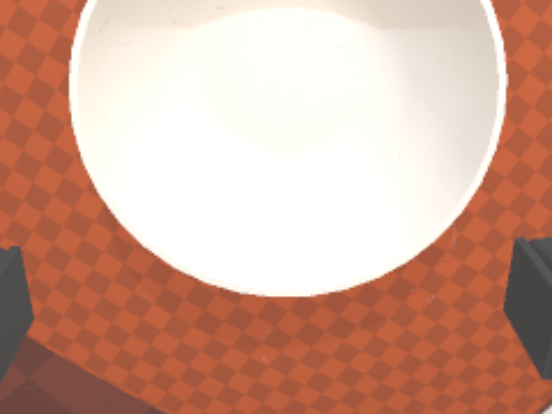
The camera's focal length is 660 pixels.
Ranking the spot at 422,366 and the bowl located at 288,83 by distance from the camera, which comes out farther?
The spot at 422,366 sits farther back.
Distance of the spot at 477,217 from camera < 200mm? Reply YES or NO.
NO.
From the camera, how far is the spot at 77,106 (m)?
That's 0.217m.
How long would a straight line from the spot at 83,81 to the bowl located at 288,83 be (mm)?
I get 82mm.
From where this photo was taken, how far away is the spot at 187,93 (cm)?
I'd estimate 25.7cm.
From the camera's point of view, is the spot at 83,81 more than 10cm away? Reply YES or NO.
YES.
